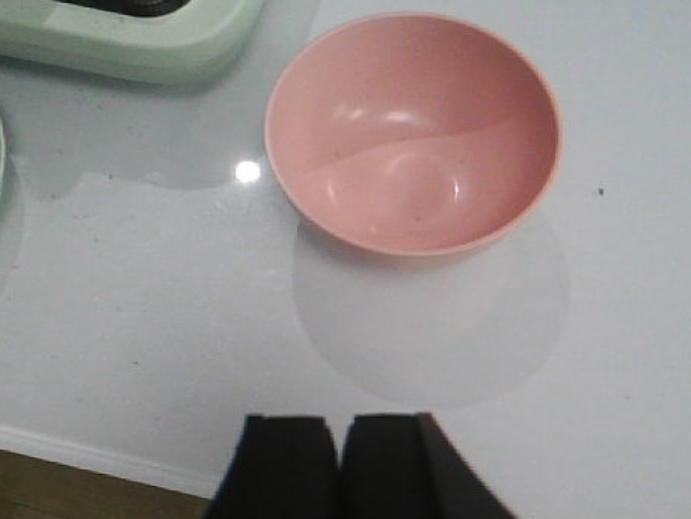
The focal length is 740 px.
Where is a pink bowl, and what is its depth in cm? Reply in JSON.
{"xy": [414, 132], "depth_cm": 39.0}
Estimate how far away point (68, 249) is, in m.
0.379
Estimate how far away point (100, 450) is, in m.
0.337
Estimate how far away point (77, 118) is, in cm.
41.3
